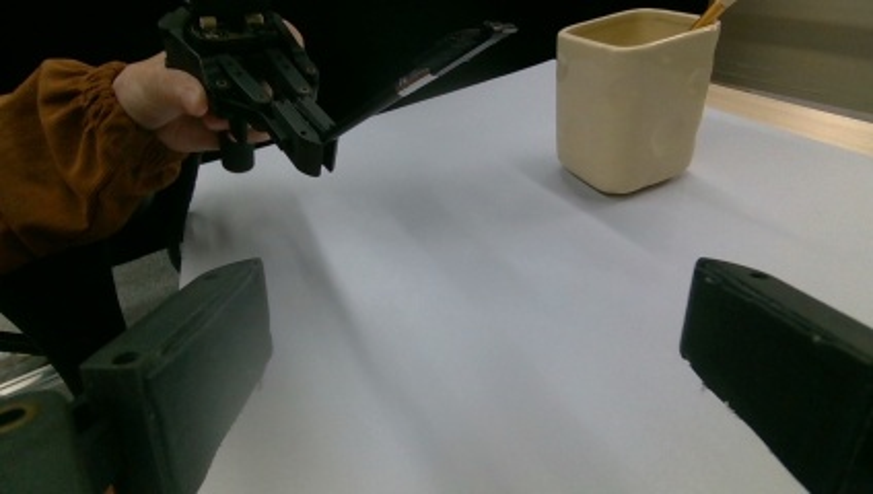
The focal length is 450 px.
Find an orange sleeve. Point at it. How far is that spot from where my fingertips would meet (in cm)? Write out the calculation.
Where the fingertips would meet: pixel (471, 272), depth ≈ 11.2 cm
Orange sleeve: pixel (85, 163), depth ≈ 30.1 cm
Ahead = object depth − fingertip depth = 30.1 − 11.2 = 18.9 cm
Right of the fingertips ≈ -24.6 cm
Down from the fingertips ≈ -6.2 cm
Distance = √(ahead² + right² + down²) = √(18.9² + (-24.6)² + (-6.2)²) = 31.6 cm
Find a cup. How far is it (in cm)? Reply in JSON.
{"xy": [635, 58], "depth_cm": 27.0}
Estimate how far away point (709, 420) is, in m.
0.194
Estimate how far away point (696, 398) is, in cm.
20.3
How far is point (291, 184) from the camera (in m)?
0.447
